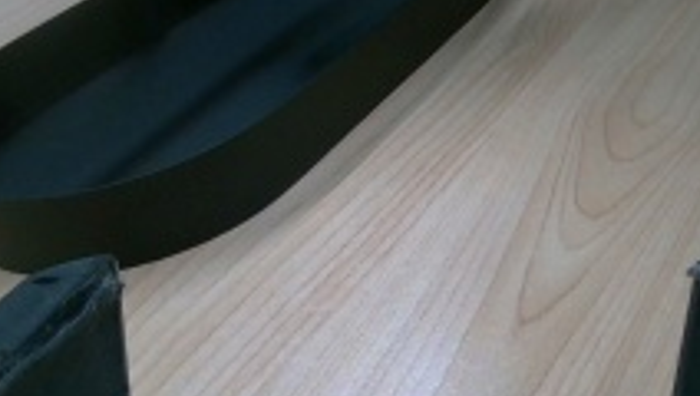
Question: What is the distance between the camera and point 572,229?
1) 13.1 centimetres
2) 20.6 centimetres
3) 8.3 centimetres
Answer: 2

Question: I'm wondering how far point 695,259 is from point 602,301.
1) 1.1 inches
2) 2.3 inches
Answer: 1

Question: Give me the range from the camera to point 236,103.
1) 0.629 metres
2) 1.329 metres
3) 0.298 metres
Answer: 3

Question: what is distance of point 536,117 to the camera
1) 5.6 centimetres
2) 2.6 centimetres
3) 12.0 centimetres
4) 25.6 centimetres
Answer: 4

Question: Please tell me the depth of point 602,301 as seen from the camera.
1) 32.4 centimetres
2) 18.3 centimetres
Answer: 2

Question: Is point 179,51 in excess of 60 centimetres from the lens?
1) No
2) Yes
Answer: 1

